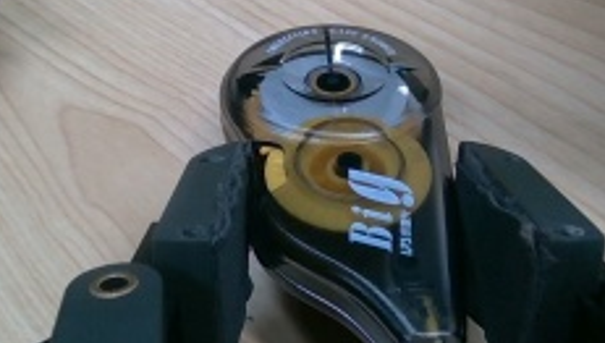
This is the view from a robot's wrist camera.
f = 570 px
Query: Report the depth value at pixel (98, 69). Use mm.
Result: 164 mm
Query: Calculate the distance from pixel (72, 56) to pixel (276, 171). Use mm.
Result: 104 mm
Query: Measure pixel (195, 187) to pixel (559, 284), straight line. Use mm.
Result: 50 mm
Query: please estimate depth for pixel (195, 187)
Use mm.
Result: 83 mm
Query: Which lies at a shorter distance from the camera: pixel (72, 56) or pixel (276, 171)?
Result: pixel (276, 171)
